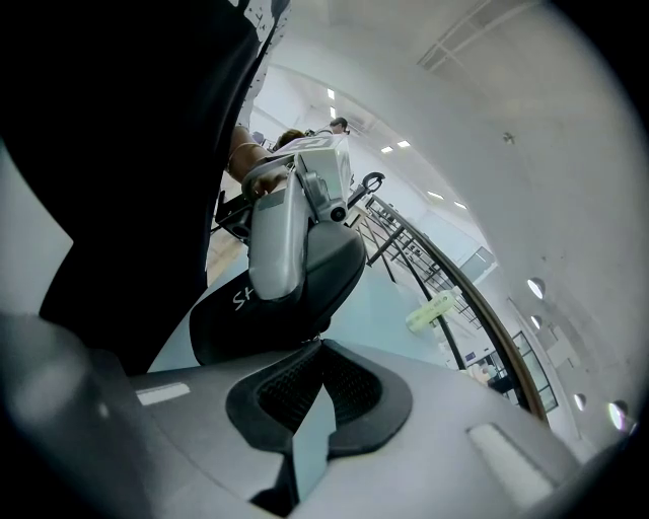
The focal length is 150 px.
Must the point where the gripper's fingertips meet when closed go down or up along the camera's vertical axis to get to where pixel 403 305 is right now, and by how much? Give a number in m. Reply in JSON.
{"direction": "down", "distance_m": 0.125}

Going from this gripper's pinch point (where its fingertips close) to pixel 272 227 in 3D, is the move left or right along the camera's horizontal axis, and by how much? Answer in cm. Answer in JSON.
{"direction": "left", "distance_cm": 2.8}

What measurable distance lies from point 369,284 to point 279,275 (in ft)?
1.751

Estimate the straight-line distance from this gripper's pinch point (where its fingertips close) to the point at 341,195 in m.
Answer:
0.140

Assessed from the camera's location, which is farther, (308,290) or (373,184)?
(373,184)

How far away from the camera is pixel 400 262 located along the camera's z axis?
12.232 ft

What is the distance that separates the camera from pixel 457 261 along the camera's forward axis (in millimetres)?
4572

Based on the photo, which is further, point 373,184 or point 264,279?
point 373,184

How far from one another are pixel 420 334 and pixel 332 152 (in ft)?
2.142

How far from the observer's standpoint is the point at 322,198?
0.485 ft

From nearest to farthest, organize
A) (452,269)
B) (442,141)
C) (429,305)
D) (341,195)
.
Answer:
(341,195) < (429,305) < (452,269) < (442,141)

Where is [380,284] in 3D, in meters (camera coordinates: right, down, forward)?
(0.242, 0.088, 0.629)

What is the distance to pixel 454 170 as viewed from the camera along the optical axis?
85.13 inches

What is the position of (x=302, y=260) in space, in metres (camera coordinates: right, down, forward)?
(-0.015, -0.003, 0.104)

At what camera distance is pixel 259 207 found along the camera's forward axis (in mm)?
109

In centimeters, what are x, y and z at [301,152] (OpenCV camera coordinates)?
(-2.1, -10.5, 12.5)

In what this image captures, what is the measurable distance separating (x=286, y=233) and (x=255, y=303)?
5.1 cm

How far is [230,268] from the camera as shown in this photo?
0.313m

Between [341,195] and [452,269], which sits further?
[452,269]

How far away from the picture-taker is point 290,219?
10.0 cm

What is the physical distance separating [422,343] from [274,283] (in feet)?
2.026

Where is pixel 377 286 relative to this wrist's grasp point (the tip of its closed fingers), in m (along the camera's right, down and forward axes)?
(0.225, 0.039, 0.495)

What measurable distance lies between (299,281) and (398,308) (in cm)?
57.8

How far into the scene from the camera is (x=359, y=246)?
0.408 ft

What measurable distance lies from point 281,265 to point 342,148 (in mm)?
140

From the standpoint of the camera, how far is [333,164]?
132mm

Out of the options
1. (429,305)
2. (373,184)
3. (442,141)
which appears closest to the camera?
(429,305)
